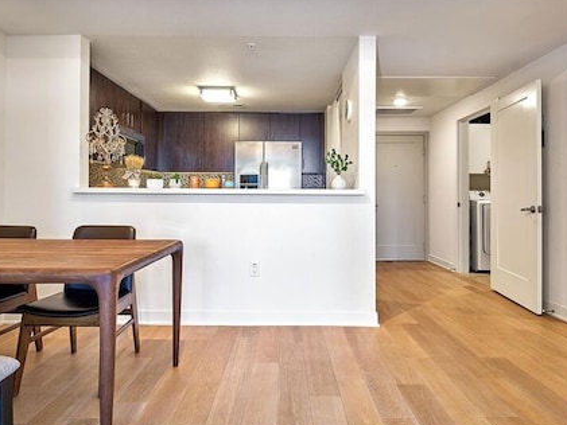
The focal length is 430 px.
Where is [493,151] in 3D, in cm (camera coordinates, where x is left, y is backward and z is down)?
(-207, -425, -61)

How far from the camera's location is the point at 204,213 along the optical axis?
3198 mm

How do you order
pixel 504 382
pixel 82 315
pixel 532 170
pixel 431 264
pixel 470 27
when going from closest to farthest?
pixel 82 315, pixel 504 382, pixel 470 27, pixel 532 170, pixel 431 264

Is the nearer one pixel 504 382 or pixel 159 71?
pixel 504 382

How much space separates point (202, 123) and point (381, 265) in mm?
3224

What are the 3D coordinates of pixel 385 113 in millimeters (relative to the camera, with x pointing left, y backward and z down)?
(-1417, -5933, -1377)

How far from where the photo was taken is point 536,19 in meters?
2.82

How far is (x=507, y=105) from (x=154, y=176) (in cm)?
420

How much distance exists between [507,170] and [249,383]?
10.3 feet

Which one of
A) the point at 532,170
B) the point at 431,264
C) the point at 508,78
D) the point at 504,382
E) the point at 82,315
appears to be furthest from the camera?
the point at 431,264

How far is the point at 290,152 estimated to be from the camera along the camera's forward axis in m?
5.98

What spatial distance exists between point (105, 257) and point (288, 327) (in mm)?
1769

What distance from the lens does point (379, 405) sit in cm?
199

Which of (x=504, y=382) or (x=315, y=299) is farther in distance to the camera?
(x=315, y=299)

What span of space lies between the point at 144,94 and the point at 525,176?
4170mm

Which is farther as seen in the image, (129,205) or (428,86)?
(428,86)

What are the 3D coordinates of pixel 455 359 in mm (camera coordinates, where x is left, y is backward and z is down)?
(-1000, -2554, 852)

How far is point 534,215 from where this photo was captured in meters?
3.54

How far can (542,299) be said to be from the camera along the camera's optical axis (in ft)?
11.8

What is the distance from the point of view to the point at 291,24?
9.57 ft

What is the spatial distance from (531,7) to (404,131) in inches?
143

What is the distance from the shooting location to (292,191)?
10.4ft

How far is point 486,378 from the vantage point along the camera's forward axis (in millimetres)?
2290
